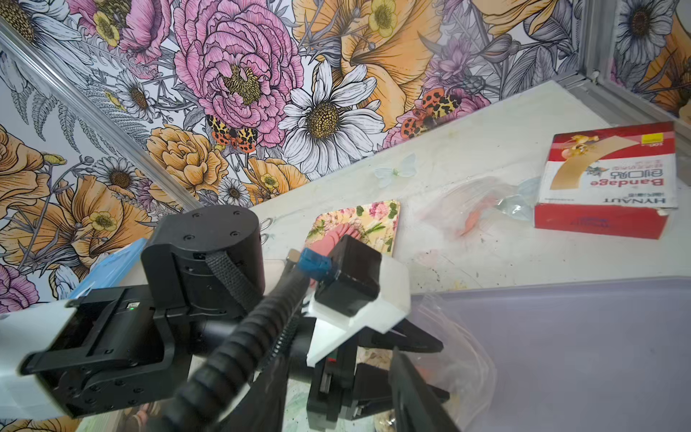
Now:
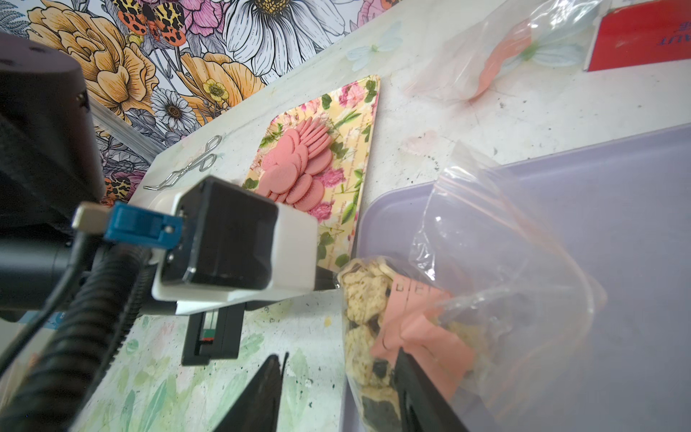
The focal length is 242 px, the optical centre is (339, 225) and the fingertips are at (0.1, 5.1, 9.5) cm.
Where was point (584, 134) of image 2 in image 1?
[532, 274]
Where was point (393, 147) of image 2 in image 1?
[408, 257]
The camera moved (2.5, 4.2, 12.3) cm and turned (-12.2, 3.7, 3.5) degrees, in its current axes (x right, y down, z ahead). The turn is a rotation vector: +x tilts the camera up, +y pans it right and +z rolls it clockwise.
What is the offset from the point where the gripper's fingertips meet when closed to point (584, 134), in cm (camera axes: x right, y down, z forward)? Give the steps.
In image 1: (532, 274)
Lens distortion: small
With the camera's turn undone = (532, 274) rotated by (12.2, -3.7, -3.5) degrees = (506, 210)
Shift in x = 506 - 584 = -78 px
Pixels from centre = 506 - 339 = 167 px
Depth = (focal length * move right - pixels from centre * move ahead) / shift = (242 * 2.5 - 167 * 12.3) / (-78) = (605 - 2054.1) / (-78) = -1449.1 / (-78) = 18.6 cm
Right of the camera ~ 18.9 cm
Down from the camera ~ -6.5 cm
Offset = (right, down, depth) - fingertips = (18.9, -6.5, 18.6) - (0.1, 5.1, 9.5) = (18.8, -11.6, 9.1) cm
Between the fingers? no
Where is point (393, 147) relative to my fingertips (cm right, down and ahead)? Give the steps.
In image 1: (408, 257)
Lens distortion: small, but non-square pixels can throw off triangulation
Estimated depth ~ 28.1 cm
Right of the camera ~ 6.3 cm
Down from the camera ~ -8.5 cm
Offset = (right, down, depth) - fingertips = (6.3, -8.5, 28.1) - (0.1, 5.1, 9.5) = (6.2, -13.6, 18.6) cm
Between the fingers? no
